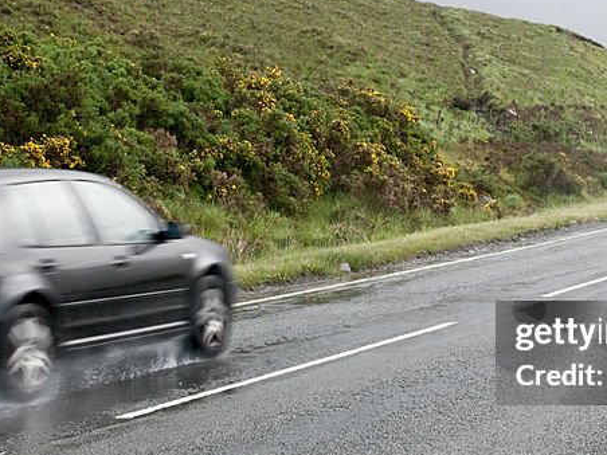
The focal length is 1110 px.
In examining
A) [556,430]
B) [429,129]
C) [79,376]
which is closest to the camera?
[556,430]

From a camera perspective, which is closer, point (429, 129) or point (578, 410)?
point (578, 410)

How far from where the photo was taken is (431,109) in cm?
4264

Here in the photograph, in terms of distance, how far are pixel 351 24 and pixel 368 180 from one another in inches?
1199

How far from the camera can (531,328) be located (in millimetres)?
11087

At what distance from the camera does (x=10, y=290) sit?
780cm

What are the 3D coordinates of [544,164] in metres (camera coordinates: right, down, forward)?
(7.59, -1.99, 34.58)

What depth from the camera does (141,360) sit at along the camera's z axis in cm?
976

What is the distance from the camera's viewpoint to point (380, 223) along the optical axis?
963 inches

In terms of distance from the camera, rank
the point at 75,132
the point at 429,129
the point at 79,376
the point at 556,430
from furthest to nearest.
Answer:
the point at 429,129
the point at 75,132
the point at 79,376
the point at 556,430

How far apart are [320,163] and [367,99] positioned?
7.04 m

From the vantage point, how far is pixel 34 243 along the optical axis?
822 cm

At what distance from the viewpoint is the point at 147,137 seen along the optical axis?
21.7m

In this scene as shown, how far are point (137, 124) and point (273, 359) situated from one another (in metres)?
14.2

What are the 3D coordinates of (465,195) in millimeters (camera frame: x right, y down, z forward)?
(4264, -849, 29039)

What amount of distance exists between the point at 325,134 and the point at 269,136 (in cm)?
193

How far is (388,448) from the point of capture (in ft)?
21.7

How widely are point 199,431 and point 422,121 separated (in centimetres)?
3332

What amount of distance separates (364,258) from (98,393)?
9.69 m

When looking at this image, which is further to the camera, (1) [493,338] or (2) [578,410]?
(1) [493,338]

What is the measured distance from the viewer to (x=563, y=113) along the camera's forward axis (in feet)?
164

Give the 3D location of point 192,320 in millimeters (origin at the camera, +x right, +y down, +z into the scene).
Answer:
(-960, 805, 9749)

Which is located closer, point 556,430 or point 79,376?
point 556,430
